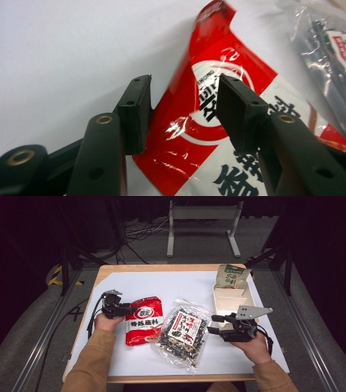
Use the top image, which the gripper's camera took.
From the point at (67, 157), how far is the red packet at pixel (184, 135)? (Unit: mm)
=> 72 millimetres
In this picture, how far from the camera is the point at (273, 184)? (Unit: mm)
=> 68 millimetres
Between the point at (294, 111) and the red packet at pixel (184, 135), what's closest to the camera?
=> the red packet at pixel (184, 135)
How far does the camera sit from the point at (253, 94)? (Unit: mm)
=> 88 millimetres
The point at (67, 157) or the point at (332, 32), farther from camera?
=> the point at (332, 32)
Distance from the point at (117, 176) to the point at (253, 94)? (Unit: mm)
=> 72 millimetres
